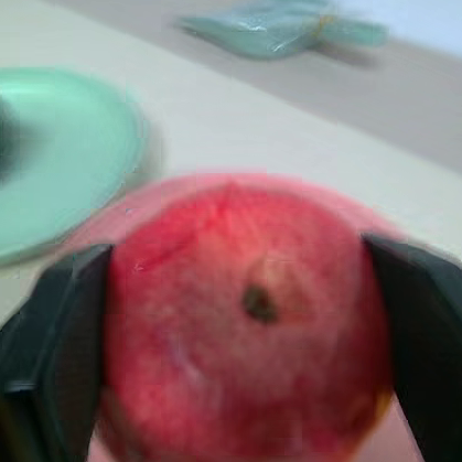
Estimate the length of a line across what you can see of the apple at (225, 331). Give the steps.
Real size ≈ 5.4 cm
Opposite edges: (104, 332), (386, 330)
Size in pixels = √((386 - 104)² + (332 - 330)²) = 282 px
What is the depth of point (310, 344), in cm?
7.8
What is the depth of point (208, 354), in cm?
7.6
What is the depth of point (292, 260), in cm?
8.6
